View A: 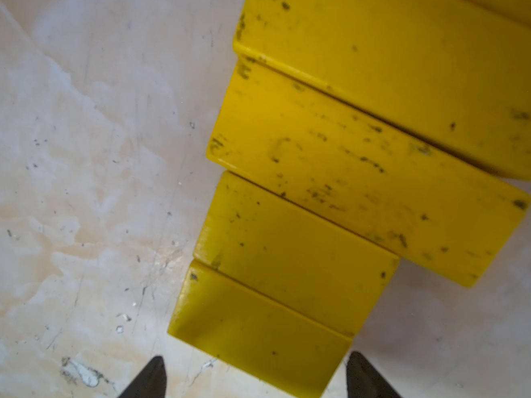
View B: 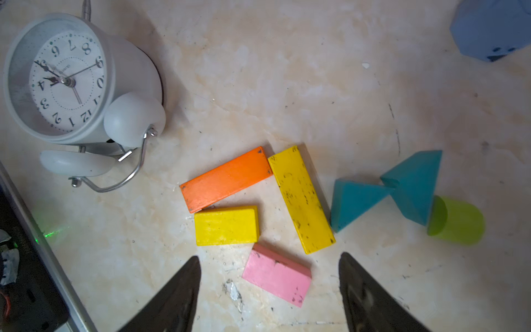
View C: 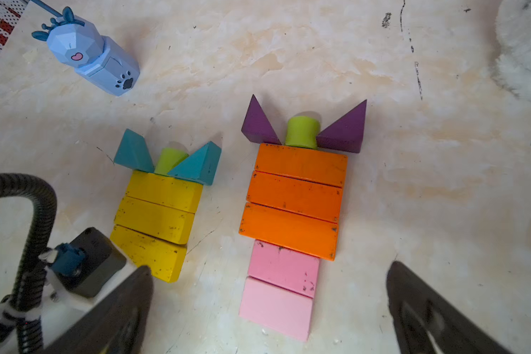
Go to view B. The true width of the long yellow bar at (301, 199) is 2.9 centimeters.
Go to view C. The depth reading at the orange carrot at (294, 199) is 22.4 centimeters.
